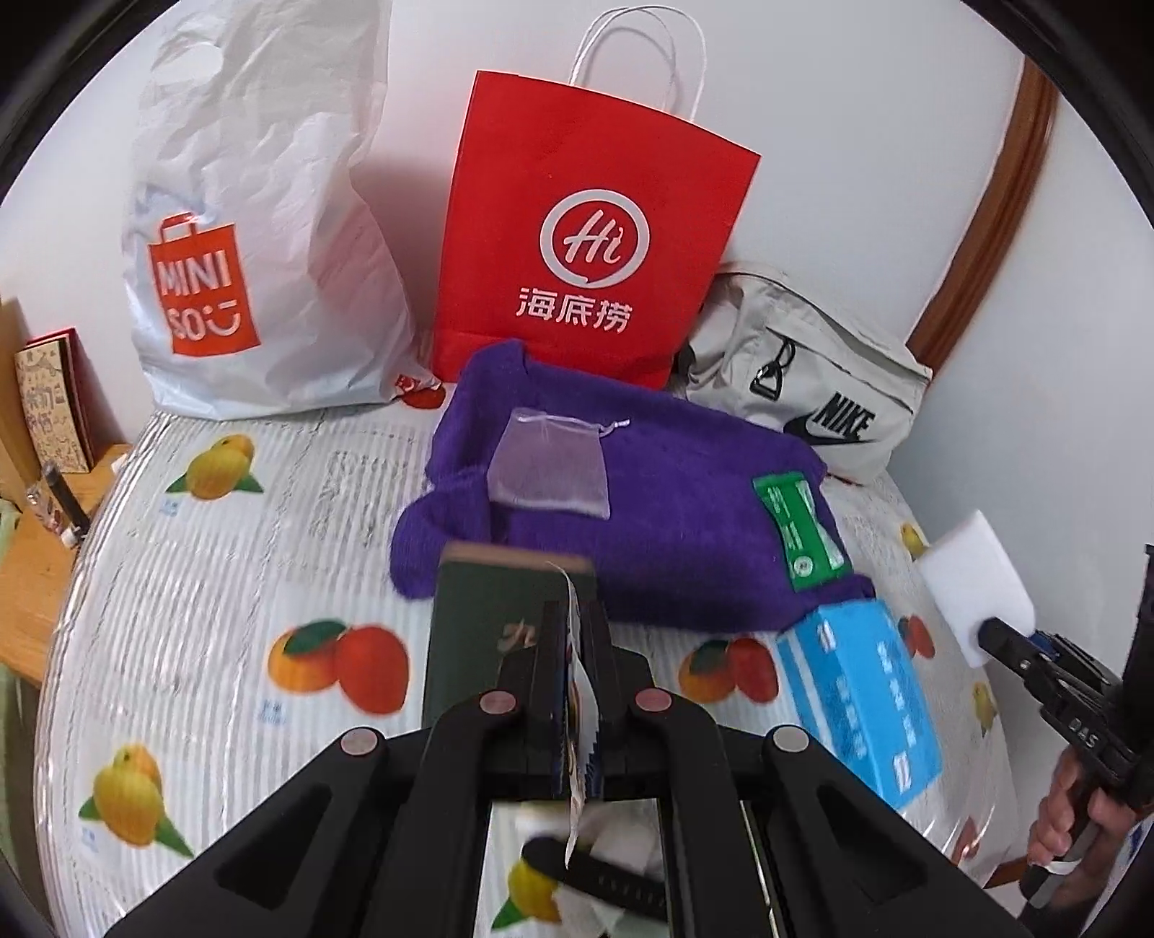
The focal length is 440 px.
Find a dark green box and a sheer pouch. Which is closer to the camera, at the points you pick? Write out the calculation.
Dark green box: pixel (482, 636), depth ≈ 18.3 cm
Sheer pouch: pixel (551, 466), depth ≈ 33.2 cm
Depths: 18.3 < 33.2
Closer: dark green box
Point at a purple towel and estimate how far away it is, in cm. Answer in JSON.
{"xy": [650, 520], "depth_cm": 33.5}
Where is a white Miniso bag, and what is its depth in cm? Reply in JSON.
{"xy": [244, 239], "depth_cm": 16.7}
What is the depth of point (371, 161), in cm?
29.2
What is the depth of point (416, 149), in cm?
29.6
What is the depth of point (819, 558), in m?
0.34
